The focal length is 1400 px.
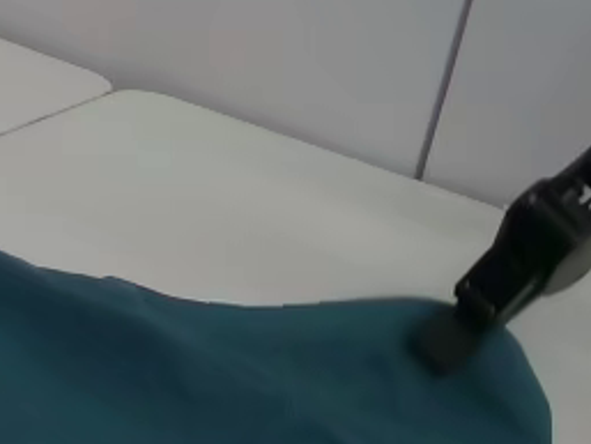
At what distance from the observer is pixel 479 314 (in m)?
0.579

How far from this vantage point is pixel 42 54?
88.0 centimetres

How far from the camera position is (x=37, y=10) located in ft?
2.872

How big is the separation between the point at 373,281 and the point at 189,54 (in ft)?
0.820

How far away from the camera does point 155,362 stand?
1.683 ft

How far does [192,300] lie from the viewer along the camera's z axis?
58.7 centimetres

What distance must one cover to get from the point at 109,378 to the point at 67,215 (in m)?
0.157

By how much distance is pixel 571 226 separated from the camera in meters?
0.549

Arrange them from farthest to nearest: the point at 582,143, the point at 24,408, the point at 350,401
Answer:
the point at 582,143
the point at 350,401
the point at 24,408

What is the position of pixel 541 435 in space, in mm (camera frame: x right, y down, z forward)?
(91, 80, 550)

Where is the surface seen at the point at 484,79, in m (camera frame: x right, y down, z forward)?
(0.103, -0.079, 0.792)

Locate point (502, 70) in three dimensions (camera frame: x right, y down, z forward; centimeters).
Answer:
(11.3, -8.4, 78.8)

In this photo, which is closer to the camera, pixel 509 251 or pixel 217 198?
pixel 509 251

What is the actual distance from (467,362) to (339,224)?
151mm

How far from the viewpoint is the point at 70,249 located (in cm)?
60.3

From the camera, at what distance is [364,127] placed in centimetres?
82.3

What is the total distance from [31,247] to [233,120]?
0.262m

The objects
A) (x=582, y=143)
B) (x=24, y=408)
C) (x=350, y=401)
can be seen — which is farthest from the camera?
(x=582, y=143)

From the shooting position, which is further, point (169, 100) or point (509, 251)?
point (169, 100)

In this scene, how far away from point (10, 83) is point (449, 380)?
13.61 inches

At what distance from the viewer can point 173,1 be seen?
2.762 ft

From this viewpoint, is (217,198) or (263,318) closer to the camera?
(263,318)

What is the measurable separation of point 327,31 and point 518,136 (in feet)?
0.401
